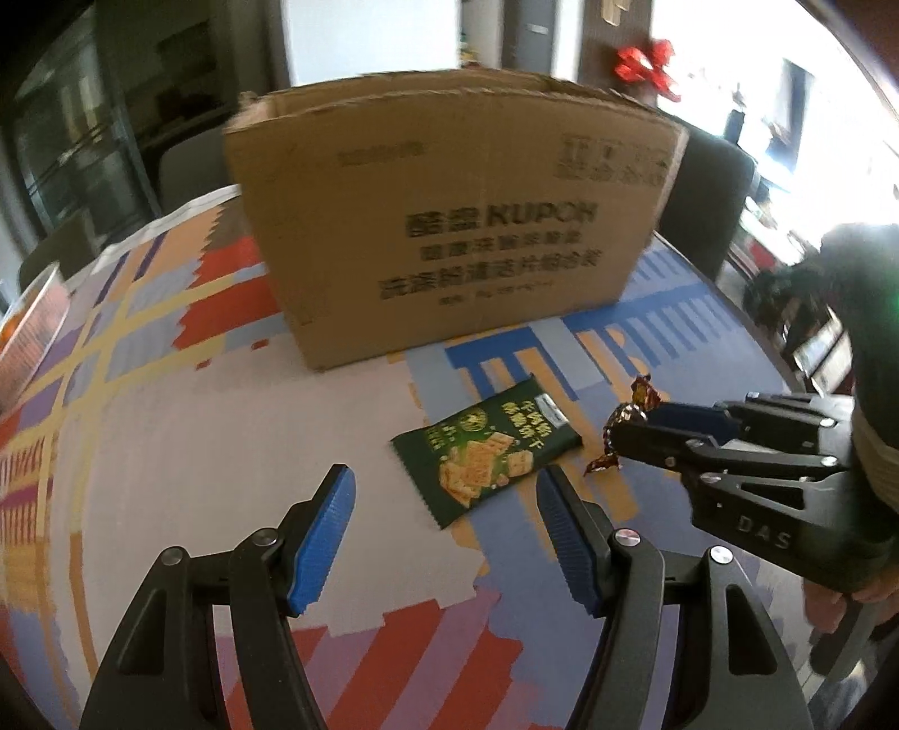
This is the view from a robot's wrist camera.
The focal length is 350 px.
Query: Suppose a camera move to centre the colourful patterned cloth @ column 173, row 416 is too small. Which side of centre will the colourful patterned cloth @ column 173, row 416 still be on, left or right?
A: right
B: left
Result: B
Query: Which image direction, right or left, takes a centred tool toward the colourful patterned cloth @ column 173, row 416?
A: left
B: right
Result: A
